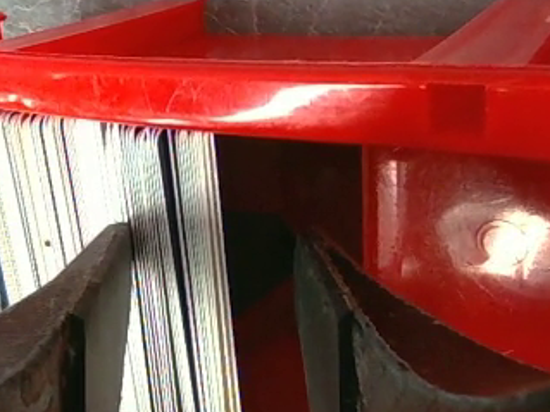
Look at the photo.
How much further away from here is the spot at column 202, row 73 than the spot at column 392, row 373? (Unit: mm) A rough figure will do. Format: JSON -> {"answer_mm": 26}
Camera distance of the spot at column 231, row 207? (Unit: mm) A rough figure will do. Format: JSON -> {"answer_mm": 132}
Is the spot at column 459, row 133 nearer than 35 millimeters to the camera or not? Format: JSON -> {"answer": false}
In this picture, how far from the camera is the spot at column 195, row 240? (Unit: mm) A rough figure will do. Format: JSON -> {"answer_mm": 129}
Need depth of the spot at column 157, row 347 from the camera. (Unit: mm) A rough figure will do. Format: JSON -> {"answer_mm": 147}
What's the range from the camera to the spot at column 25, row 266? (Unit: mm) A rough figure will do. Format: JSON -> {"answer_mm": 154}
